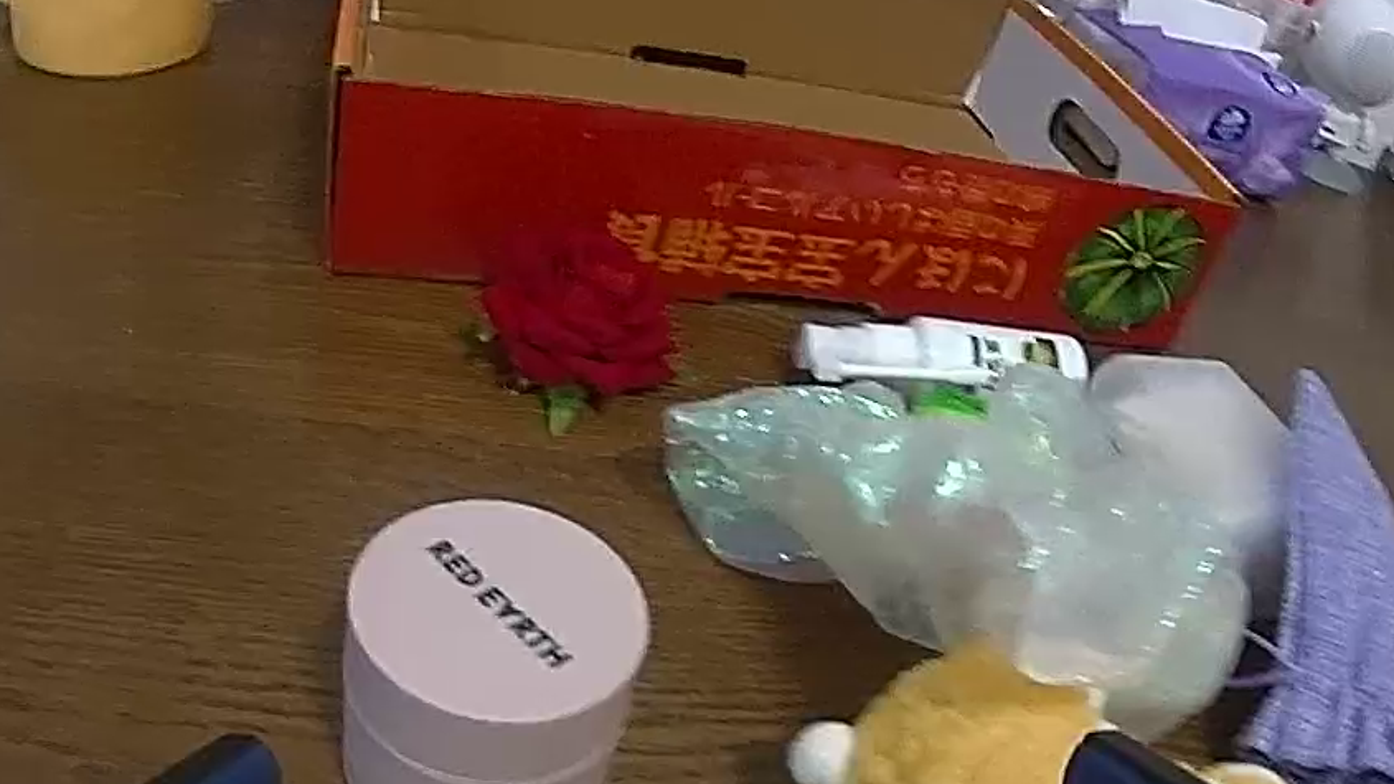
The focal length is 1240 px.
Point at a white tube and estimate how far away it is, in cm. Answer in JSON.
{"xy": [936, 350], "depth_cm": 38.0}
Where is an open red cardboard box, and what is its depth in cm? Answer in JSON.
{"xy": [771, 193], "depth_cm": 39.2}
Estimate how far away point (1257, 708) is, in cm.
31.6
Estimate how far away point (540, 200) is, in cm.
38.0
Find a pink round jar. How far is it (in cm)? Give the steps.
Position in the image: (499, 680)
Edges: (342, 681), (632, 690)
Span in the image = sqrt((632 - 342)^2 + (690 - 681)^2) = 290 px
Physical span ≈ 5.2 cm
Distance from the camera = focal length * physical span / span in the image = 1240 * 5.2 / 290 = 22.2 cm
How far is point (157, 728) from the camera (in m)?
0.24
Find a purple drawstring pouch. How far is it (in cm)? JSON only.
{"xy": [1340, 606], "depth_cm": 29.3}
